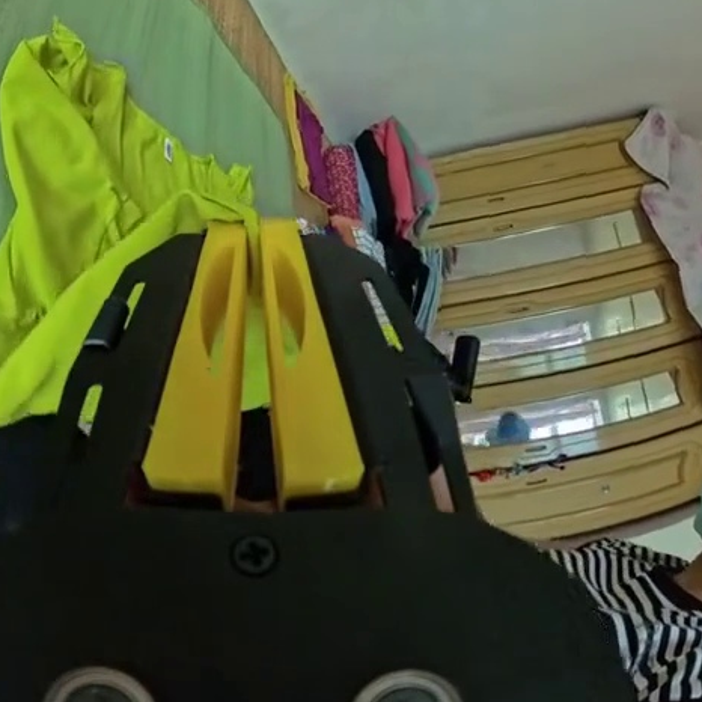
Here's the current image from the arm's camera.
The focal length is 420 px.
- In this picture, how far from the camera is the point at (528, 383)?
- 2.07 meters
- Work out which of the point at (592, 318) and the point at (270, 187) is closer to the camera.
- the point at (270, 187)
- Need depth of the point at (520, 199) from the camera.
- 2.03 meters
- What's the spatial distance between the point at (553, 195) and the point at (577, 511)?
- 1.58 meters
- Depth of the point at (577, 511) from the viewer?
- 1.98 meters
